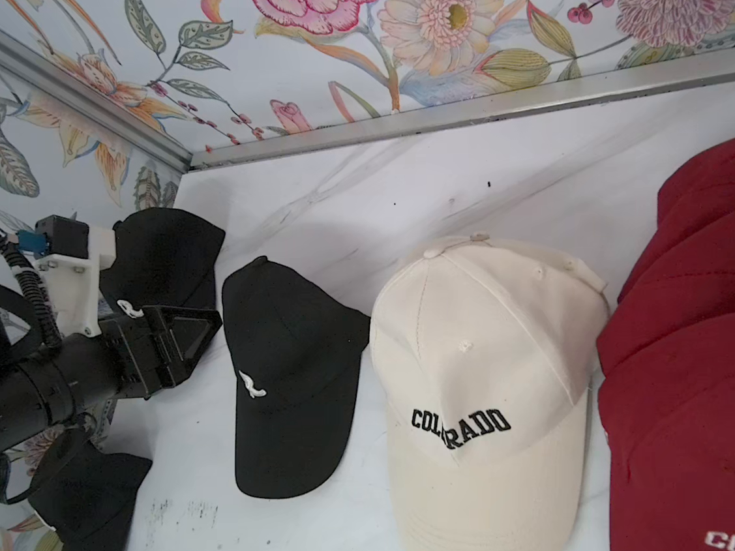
- I'm about to grab the black cap at <297, 339>. How wide is it?
- ~4.5 inches
- How long is the black cap at <297, 339> from one end to the other?
- ~7.8 inches
- Camera-to-black cap at <297, 339> range?
- ~15.5 inches
